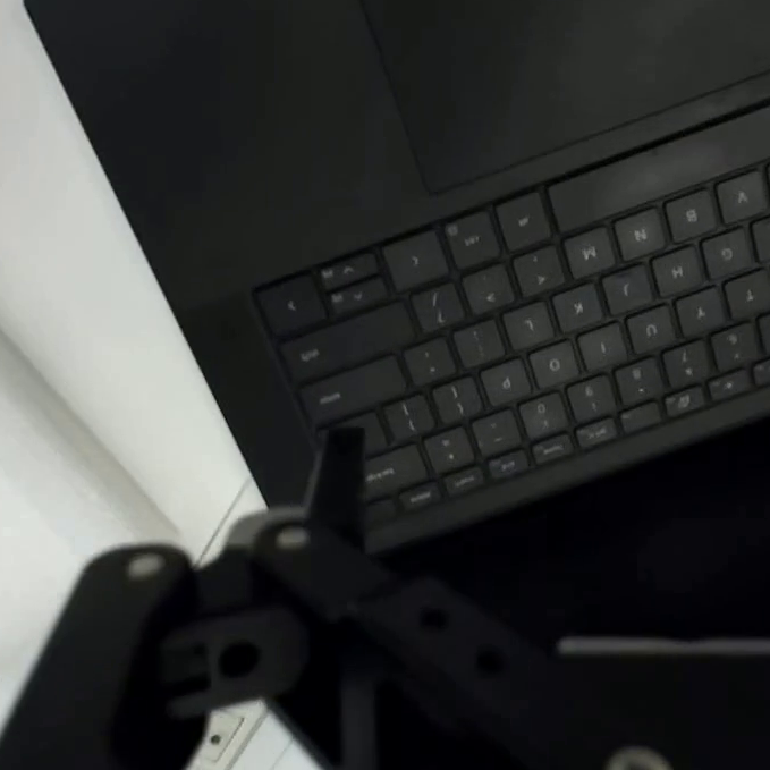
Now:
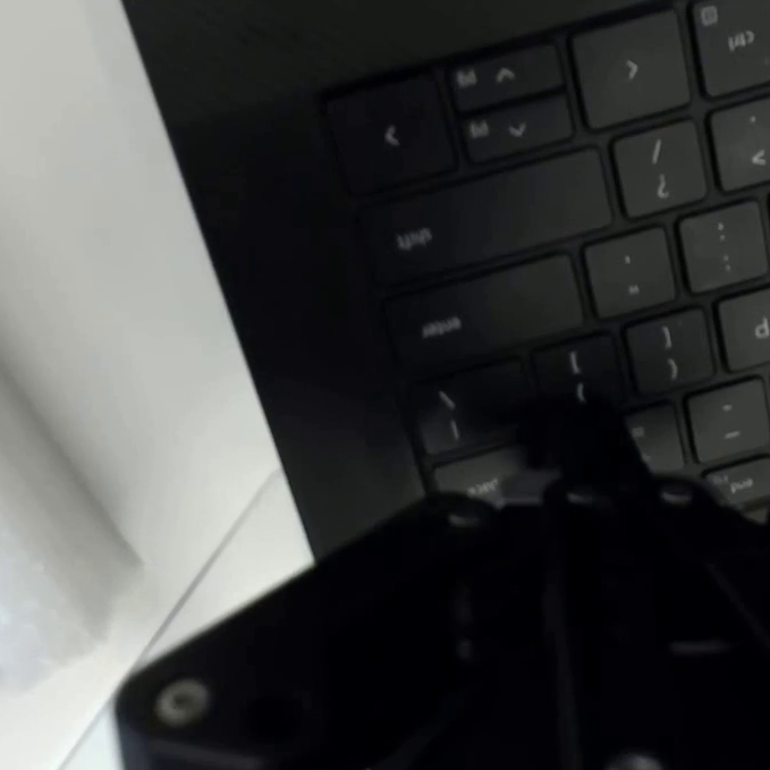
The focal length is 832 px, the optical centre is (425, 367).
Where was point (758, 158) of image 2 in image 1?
[490, 297]
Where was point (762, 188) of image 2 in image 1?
[495, 312]
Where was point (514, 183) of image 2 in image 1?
[360, 322]
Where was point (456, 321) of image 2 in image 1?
[337, 394]
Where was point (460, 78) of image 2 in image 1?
[324, 274]
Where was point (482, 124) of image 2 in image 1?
[339, 295]
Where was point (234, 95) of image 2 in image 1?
[207, 294]
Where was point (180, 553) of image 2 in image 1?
[202, 526]
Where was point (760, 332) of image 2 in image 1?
[505, 385]
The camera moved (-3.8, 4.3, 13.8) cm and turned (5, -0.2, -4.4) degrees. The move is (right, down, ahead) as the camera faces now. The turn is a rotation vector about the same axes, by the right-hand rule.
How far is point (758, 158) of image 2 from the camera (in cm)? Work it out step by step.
Match in image 1: (490, 297)
Lens distortion: small
With the camera's turn undone = (490, 297) rotated by (-5, 0.2, 4.4) degrees = (495, 375)
Disparity in x = 495 - 758 = -263 px
Pixels from centre = 495 - 425 = 70 px
Depth = (focal length * move right - pixels from centre * move ahead) / disparity = (832 * (-3.8) - 70 * 13.8) / (-263) = (-3161.6 - 966) / (-263) = -4127.6 / (-263) = 15.7 cm
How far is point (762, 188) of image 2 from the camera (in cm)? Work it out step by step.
Match in image 1: (495, 312)
Lens distortion: small
With the camera's turn undone = (495, 312) rotated by (-5, 0.2, 4.4) degrees = (499, 390)
Disparity in x = 499 - 762 = -263 px
Pixels from centre = 499 - 425 = 74 px
Depth = (focal length * move right - pixels from centre * move ahead) / disparity = (832 * (-3.8) - 74 * 13.8) / (-263) = (-3161.6 - 1021.2) / (-263) = -4182.8 / (-263) = 15.9 cm
